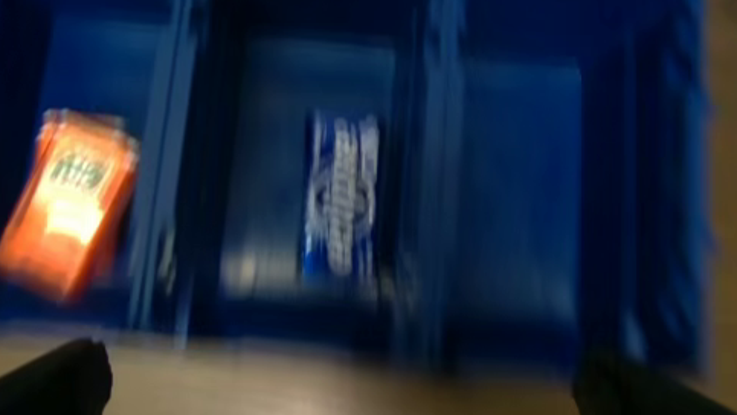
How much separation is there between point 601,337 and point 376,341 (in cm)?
10.4

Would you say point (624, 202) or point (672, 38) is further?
point (624, 202)

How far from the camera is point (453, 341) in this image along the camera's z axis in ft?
0.749

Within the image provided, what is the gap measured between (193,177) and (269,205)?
0.067 meters

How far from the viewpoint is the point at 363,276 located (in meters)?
0.231

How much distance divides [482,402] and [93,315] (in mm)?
186

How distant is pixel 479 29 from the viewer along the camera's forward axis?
23.1 centimetres

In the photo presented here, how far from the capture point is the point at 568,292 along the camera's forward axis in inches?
10.05

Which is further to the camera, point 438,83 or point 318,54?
point 318,54

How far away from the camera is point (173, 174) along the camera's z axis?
0.545ft

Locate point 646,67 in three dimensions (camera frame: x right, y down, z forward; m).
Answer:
(0.118, -0.060, 0.215)

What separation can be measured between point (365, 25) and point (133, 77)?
0.389 ft

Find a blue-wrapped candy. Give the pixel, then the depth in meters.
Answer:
(342, 193), 0.224 meters

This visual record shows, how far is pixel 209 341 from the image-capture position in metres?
0.210

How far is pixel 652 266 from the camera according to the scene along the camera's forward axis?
20.6 cm

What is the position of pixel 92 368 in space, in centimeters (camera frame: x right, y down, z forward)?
(-5.1, 3.0, 9.1)

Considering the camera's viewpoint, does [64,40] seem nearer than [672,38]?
No

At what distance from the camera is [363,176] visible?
0.739ft
